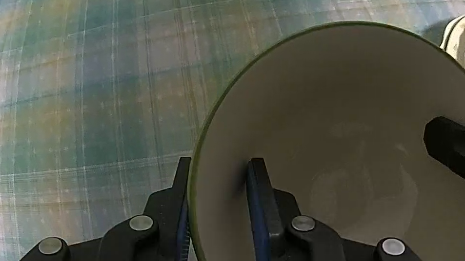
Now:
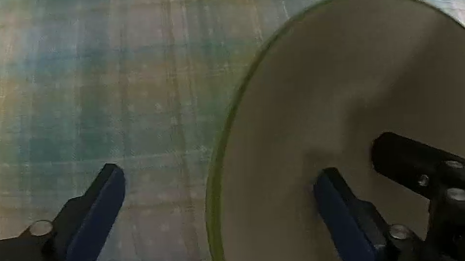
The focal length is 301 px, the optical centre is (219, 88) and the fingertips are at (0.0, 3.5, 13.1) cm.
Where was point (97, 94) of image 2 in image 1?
[134, 109]
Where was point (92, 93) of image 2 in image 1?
[130, 109]
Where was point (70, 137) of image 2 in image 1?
[116, 144]
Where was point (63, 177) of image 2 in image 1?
[113, 174]
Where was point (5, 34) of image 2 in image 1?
[54, 69]
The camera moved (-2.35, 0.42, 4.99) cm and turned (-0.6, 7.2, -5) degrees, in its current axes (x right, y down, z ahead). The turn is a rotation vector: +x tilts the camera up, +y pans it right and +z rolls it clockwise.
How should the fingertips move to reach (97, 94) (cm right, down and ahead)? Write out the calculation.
Same point in image 1: (134, 109)
Lens distortion: small
Corrected for the turn = (134, 109) rotated by (0.6, -7.2, 5) degrees = (90, 97)
Disparity in x = 90 − 97 = -7 px, too small to triangulate
Depth by eye ≈ 16.9 cm
Right of the camera ≈ -7.3 cm
Down from the camera ≈ 0.4 cm
Offset = (right, down, depth) − fingertips = (-7.3, 0.4, 16.9) − (0.0, 3.5, 13.1) = (-7.3, -3.1, 3.8) cm
Would the fingertips close on that exact spot? no
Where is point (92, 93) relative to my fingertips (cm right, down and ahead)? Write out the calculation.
Same point in image 1: (130, 109)
Lens distortion: small
Corrected for the turn = (130, 109) rotated by (0.6, -7.2, 5) degrees = (86, 97)
Disparity in x = 86 − 92 = -6 px, too small to triangulate
Depth by eye ≈ 16.9 cm
Right of the camera ≈ -7.6 cm
Down from the camera ≈ 0.3 cm
Offset = (right, down, depth) − fingertips = (-7.6, 0.3, 16.9) − (0.0, 3.5, 13.1) = (-7.6, -3.2, 3.8) cm
Would the fingertips close on that exact spot? no
